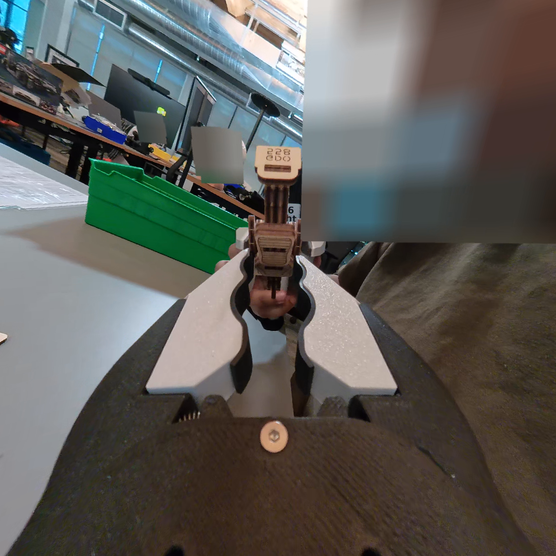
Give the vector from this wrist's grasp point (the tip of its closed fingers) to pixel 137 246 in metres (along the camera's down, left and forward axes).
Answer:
(-0.040, 0.246, 0.254)

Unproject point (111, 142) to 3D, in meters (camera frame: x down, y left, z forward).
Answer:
(-1.340, 1.643, 2.303)

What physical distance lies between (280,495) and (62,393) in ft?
0.606

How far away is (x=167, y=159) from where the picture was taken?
379.1 cm

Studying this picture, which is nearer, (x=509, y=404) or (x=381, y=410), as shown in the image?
(x=381, y=410)

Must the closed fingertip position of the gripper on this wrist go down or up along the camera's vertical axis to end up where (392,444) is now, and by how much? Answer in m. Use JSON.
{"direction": "down", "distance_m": 0.049}

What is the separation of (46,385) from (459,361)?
0.284 meters

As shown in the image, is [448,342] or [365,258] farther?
[365,258]

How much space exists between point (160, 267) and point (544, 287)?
430 millimetres

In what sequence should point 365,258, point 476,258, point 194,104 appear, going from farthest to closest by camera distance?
point 194,104, point 365,258, point 476,258

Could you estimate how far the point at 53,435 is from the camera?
13.3 cm

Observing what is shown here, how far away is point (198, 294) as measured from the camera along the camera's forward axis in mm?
97

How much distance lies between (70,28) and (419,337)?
27.666ft

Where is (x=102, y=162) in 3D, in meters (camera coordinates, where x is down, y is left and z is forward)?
(-0.188, 0.285, 0.377)

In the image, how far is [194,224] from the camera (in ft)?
1.341

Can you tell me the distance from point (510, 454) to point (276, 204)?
187mm

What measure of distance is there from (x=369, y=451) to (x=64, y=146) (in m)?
6.169

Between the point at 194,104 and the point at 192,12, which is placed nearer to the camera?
the point at 194,104

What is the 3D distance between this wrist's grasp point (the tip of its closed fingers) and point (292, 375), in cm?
20.7

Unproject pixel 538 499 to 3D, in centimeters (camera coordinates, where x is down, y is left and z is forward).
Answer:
(10.8, -12.7, 11.3)

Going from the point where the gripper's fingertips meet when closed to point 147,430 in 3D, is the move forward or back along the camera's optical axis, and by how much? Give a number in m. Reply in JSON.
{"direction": "back", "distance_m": 0.098}

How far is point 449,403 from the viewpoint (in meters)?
0.060

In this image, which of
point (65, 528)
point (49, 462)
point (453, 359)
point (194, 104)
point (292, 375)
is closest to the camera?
point (65, 528)

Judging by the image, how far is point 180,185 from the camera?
123.0 cm

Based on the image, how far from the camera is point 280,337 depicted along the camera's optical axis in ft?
1.202

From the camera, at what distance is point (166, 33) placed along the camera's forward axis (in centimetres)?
435.6

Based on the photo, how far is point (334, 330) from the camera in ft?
0.266
